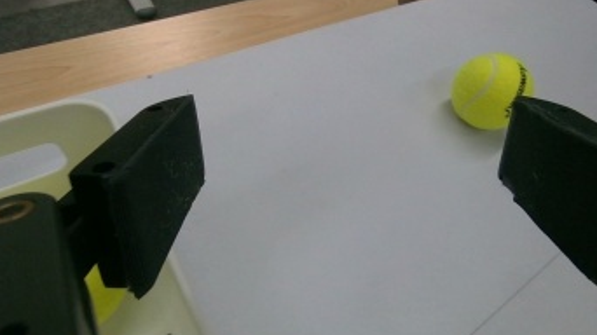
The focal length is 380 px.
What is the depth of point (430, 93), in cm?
36.7
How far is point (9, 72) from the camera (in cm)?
33.3
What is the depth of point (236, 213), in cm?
26.2
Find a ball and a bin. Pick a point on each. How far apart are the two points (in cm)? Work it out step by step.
Ball: at (491, 89), depth ≈ 30.3 cm
Bin: at (37, 159), depth ≈ 26.1 cm
Offset across the image ≈ 33.7 cm
Depth offset = 30.3 − 26.1 = 4.2 cm
Straight-line distance = √(offset across the image² + depth offset²) = √(33.7² + 4.2²) = 34.0 cm
